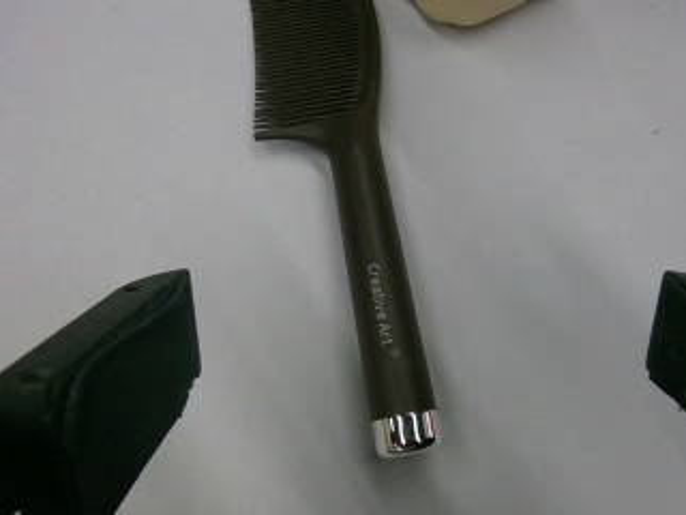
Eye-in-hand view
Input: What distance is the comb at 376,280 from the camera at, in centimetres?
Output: 13.9
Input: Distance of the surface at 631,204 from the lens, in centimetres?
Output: 16.4
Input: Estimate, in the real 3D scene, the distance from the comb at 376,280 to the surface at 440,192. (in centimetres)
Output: 5.0
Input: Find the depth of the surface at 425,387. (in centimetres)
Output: 12.8
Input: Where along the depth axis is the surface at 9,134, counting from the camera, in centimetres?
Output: 18.3
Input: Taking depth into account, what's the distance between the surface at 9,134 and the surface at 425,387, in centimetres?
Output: 17.7
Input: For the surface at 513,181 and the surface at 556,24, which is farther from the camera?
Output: surface at 556,24
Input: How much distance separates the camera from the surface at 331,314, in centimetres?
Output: 15.4
